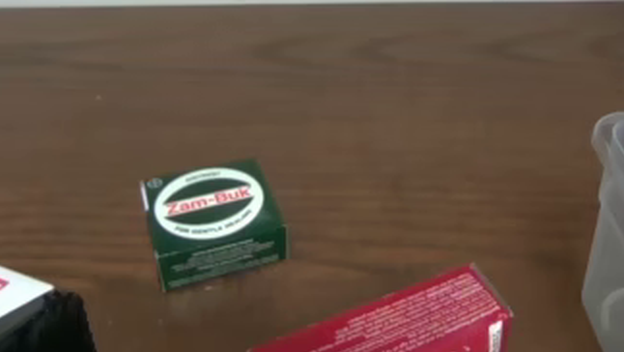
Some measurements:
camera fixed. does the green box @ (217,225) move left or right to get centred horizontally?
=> right
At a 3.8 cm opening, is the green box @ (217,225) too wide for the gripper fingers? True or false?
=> true
